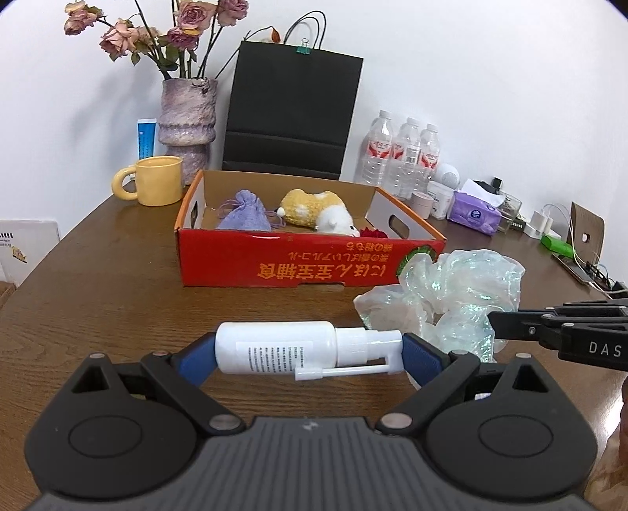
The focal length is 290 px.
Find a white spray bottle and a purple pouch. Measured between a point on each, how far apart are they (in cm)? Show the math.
White spray bottle: at (298, 351), depth ~ 13.2 cm
Purple pouch: at (245, 212), depth ~ 42.3 cm
Gap in the image plane ~ 14.8 cm
Depth gap = 42.3 - 13.2 = 29.1 cm
Total distance = sqrt(gap in the image plane**2 + depth gap**2) = sqrt(14.8**2 + 29.1**2) = 32.6 cm
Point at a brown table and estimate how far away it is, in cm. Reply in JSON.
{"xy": [99, 298], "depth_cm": 25.7}
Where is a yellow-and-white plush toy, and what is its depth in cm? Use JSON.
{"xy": [317, 210], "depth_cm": 45.2}
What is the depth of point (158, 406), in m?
0.059
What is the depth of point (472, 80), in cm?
62.9
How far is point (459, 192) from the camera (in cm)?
69.0
